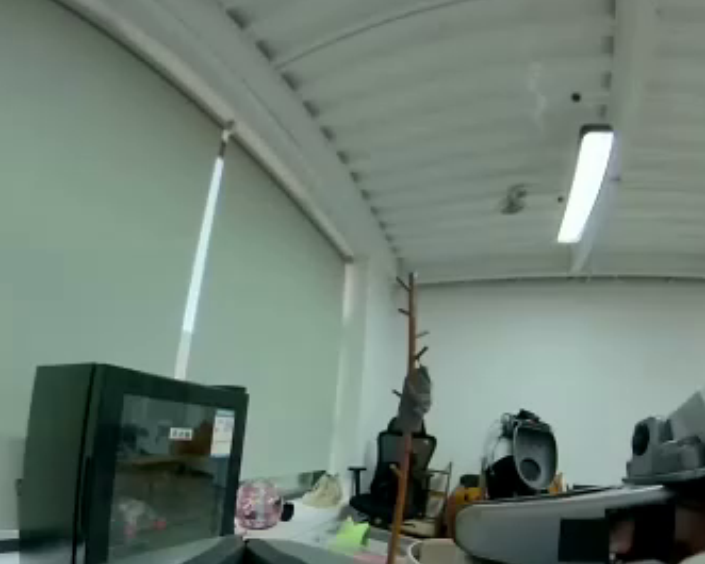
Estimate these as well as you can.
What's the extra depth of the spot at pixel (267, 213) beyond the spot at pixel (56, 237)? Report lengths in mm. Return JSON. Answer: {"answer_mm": 1257}
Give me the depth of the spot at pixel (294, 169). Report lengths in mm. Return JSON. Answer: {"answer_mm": 2247}
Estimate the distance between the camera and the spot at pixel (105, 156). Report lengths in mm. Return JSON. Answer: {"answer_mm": 1043}
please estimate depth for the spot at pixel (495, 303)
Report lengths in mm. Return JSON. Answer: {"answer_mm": 3833}
